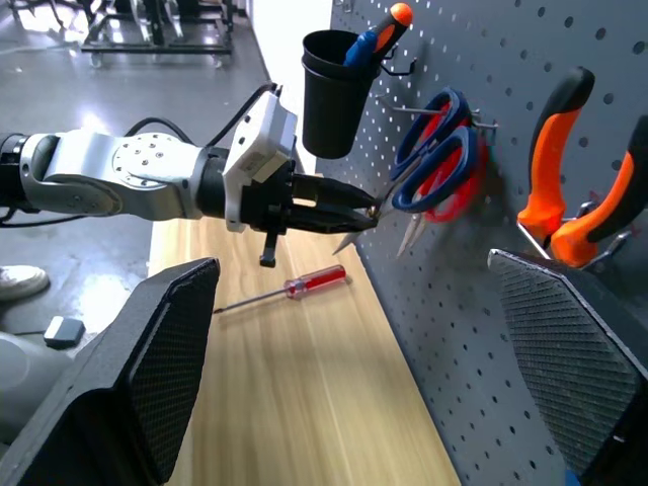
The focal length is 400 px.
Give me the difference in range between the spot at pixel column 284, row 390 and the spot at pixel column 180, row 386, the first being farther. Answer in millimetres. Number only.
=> 332
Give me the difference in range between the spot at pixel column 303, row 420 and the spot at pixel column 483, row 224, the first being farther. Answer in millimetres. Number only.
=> 94
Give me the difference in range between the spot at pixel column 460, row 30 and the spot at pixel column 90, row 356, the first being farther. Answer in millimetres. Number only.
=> 239
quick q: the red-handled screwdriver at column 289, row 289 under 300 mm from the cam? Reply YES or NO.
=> NO
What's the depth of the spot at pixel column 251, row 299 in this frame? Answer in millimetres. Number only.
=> 488
